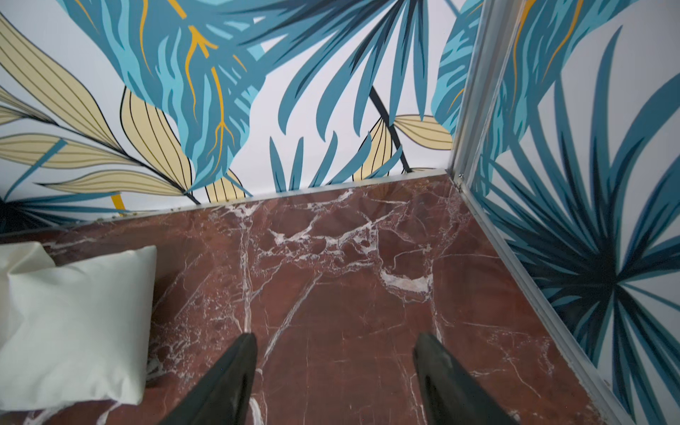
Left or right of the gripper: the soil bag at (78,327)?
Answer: Left, judging by the image.
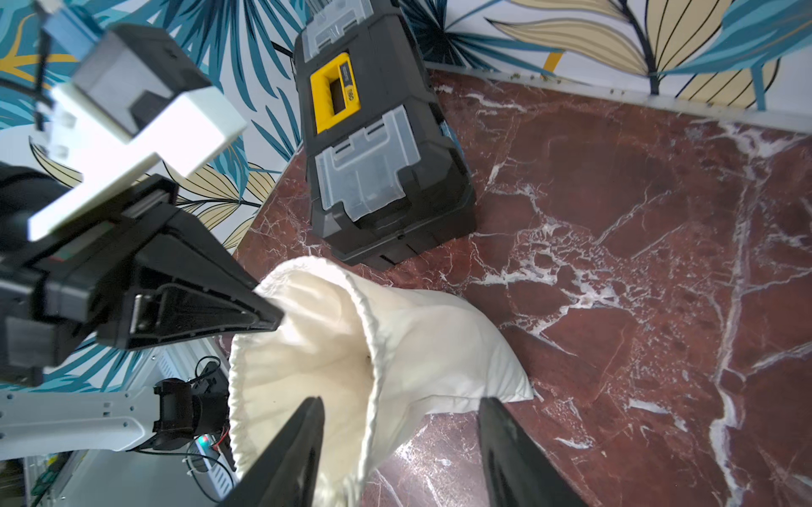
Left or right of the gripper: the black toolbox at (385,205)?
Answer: Left, judging by the image.
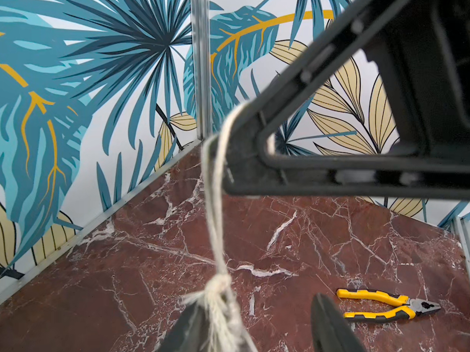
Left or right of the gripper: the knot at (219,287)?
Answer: Left, judging by the image.
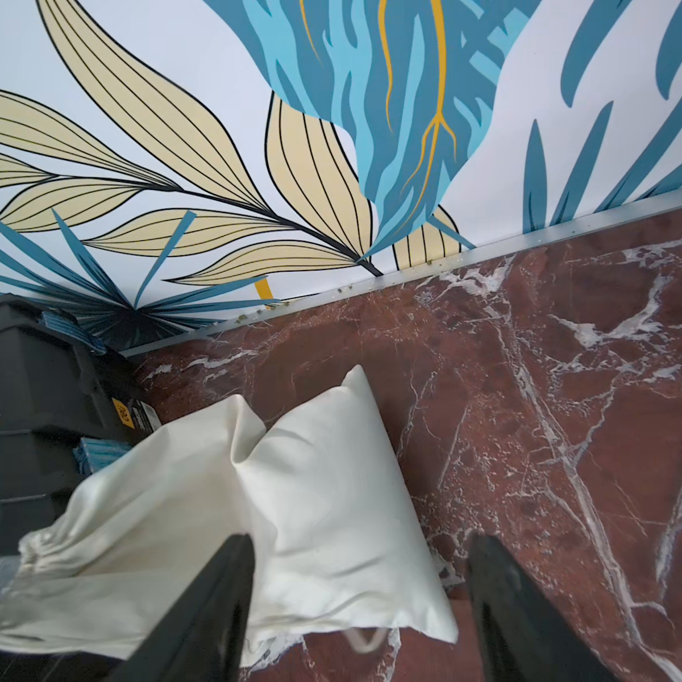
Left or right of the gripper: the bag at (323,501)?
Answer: Left, judging by the image.
